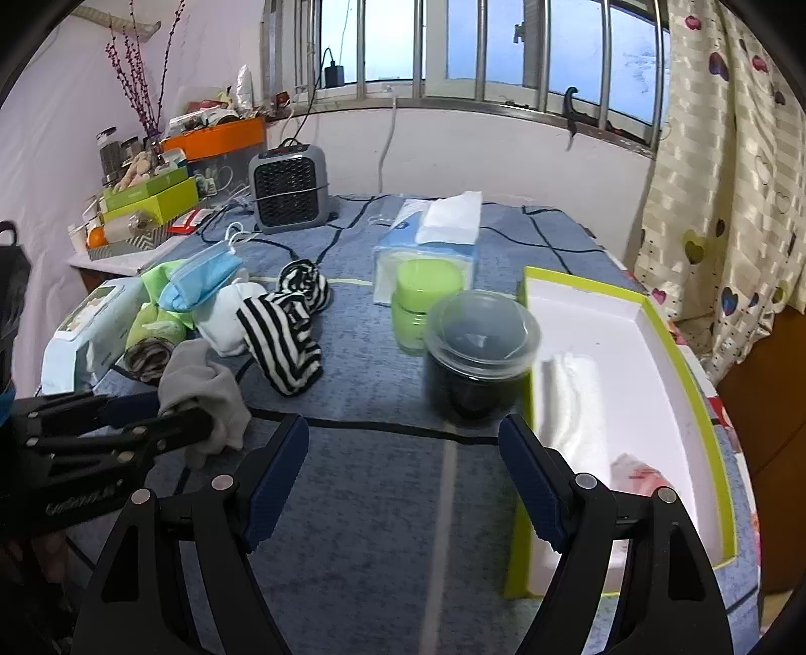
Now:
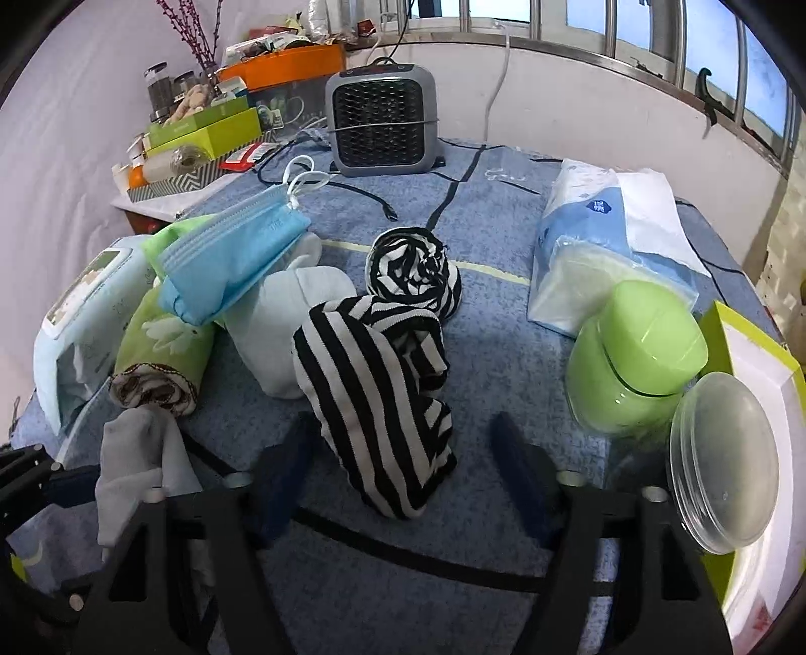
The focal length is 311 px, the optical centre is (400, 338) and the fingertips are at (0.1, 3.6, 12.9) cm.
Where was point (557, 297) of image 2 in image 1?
[384, 284]
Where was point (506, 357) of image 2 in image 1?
[355, 322]
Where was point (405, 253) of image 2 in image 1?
[296, 274]
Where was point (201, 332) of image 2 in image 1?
[179, 328]
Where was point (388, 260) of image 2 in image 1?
[287, 280]
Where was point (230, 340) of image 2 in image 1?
[196, 330]
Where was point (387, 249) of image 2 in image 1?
[286, 273]
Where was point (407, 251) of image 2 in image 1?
[297, 273]
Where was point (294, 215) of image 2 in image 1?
[233, 257]
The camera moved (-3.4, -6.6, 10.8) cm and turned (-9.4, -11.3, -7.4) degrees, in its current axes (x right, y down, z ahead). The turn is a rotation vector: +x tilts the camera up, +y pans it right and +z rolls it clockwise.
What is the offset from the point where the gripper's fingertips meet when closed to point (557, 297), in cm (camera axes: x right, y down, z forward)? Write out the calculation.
Same point in image 1: (384, 284)
Lens distortion: too large to triangulate
Depth by eye ~ 14.4 cm
Right of the camera ~ 8.0 cm
Down from the camera ~ -2.1 cm
Offset = (right, down, depth) - fingertips = (8.0, -2.1, 14.4) - (0.1, 3.6, 12.9) = (7.9, -5.7, 1.5) cm
Between the fingers? no
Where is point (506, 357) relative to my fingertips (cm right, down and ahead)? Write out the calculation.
Same point in image 1: (355, 322)
Lens distortion: small
Corrected for the turn = (355, 322) rotated by (9.4, 11.3, 7.4) degrees = (422, 268)
Parallax in y = 268 - 357 = -89 px
Pixels from centre = 268 - 338 = -70 px
Depth = (focal length * move down - pixels from centre * move ahead) / parallax = (311 * (-6.6) - (-70) * 10.8) / (-89) = (-2052.6 - (-756)) / (-89) = -1296.6 / (-89) = 14.6 cm
Right of the camera ~ 5.1 cm
Down from the camera ~ 0.9 cm
Offset = (right, down, depth) - fingertips = (5.1, 0.9, 14.6) - (0.1, 3.6, 12.9) = (5.0, -2.7, 1.7) cm
Between the fingers? no
